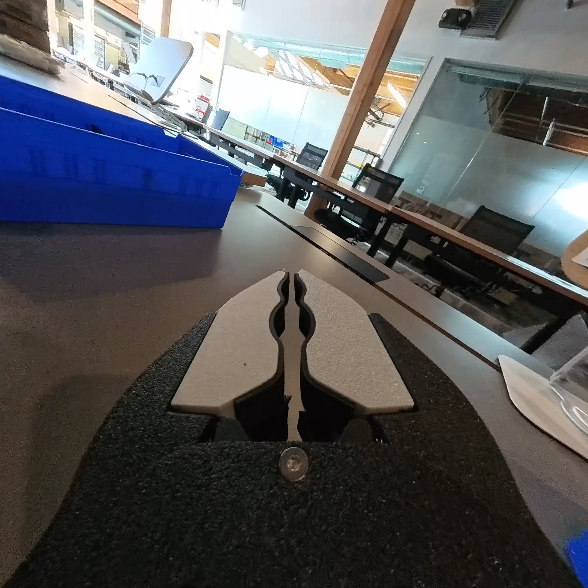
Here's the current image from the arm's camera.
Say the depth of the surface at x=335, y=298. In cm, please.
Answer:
10.2 centimetres, roughly.
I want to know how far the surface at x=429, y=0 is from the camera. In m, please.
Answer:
Estimated at 3.024 metres.
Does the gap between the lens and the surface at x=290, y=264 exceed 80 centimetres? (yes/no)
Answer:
No.
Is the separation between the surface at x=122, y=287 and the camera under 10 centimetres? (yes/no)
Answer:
No.
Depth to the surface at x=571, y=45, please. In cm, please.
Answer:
Roughly 240.5 centimetres.
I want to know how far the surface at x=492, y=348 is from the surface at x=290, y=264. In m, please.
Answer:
0.384 metres or so.
